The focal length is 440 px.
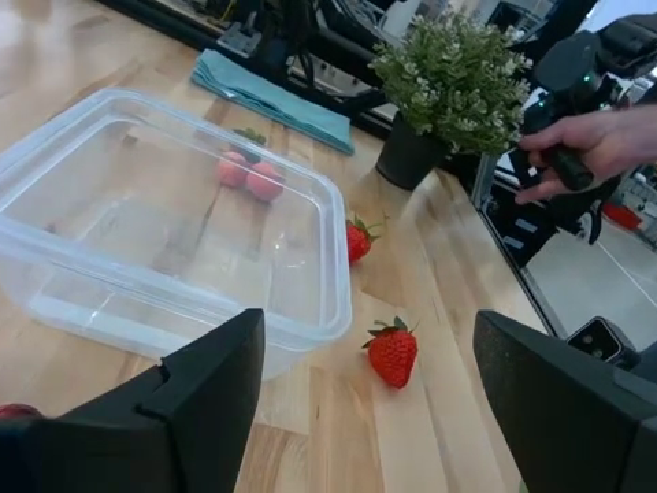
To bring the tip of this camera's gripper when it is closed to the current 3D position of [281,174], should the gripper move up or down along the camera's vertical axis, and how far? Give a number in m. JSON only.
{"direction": "up", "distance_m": 0.074}

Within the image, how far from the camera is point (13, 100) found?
34.9 centimetres

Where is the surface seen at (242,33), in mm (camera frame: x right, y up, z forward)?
(-143, 355, 740)

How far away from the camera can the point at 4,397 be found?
0.185 metres

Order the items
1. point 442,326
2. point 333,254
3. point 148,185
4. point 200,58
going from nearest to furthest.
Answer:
point 333,254, point 148,185, point 442,326, point 200,58

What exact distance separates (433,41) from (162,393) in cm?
51.4

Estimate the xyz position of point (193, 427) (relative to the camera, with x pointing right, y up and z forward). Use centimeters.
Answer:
(-2.0, -2.7, 6.5)

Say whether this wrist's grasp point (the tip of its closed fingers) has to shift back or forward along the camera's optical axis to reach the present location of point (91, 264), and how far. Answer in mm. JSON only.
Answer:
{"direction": "forward", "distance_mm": 74}

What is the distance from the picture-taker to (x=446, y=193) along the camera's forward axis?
679mm

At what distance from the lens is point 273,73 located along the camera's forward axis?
26.54 inches

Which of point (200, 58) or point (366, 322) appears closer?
point (366, 322)

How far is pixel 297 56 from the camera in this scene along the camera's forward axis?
0.711 m

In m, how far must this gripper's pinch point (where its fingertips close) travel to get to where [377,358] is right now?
0.197

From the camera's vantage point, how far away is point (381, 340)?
29.7 cm

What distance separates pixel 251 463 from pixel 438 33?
1.533ft

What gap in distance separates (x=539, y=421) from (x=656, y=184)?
15.953 feet

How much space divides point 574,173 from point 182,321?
0.387m

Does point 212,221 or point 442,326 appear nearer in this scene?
point 212,221

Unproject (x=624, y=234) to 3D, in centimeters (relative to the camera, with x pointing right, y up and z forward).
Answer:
(283.7, 11.1, 419.1)

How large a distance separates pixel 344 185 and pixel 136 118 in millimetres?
263

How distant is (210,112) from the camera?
1.651 feet

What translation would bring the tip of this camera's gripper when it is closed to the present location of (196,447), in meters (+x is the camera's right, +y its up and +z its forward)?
(-0.030, -0.010, -0.044)

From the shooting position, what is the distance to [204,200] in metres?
0.345

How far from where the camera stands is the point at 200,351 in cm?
7.9

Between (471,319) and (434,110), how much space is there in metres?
0.243

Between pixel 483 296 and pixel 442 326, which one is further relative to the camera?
pixel 483 296

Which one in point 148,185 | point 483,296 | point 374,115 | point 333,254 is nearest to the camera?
point 333,254
